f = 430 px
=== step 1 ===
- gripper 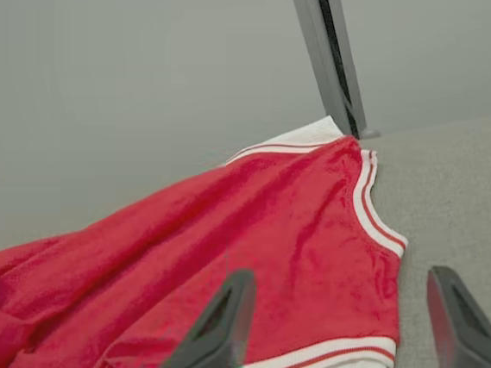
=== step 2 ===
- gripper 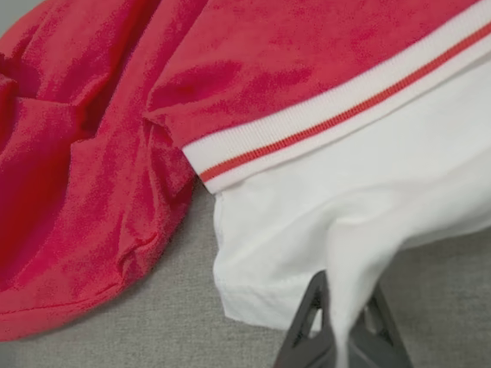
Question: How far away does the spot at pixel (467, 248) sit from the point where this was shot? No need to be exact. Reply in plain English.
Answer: 4 inches.

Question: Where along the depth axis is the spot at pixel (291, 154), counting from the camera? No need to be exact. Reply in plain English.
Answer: Maybe 5 inches.

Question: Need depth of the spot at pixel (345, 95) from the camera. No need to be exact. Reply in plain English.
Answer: About 5 inches.

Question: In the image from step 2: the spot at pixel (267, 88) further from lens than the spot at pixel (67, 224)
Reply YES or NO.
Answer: NO

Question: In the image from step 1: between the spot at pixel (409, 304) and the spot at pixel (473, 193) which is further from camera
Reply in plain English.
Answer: the spot at pixel (473, 193)

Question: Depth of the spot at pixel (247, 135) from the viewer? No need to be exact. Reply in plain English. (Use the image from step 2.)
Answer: Estimated at 6 inches.

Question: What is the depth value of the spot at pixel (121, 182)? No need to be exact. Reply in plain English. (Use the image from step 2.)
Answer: 8 inches or so.

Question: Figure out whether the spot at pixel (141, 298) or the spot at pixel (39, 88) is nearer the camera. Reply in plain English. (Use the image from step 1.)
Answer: It's the spot at pixel (141, 298).

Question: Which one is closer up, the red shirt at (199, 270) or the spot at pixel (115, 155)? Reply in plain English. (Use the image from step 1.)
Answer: Closer: the red shirt at (199, 270)

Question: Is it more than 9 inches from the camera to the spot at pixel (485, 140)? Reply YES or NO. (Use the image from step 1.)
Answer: YES

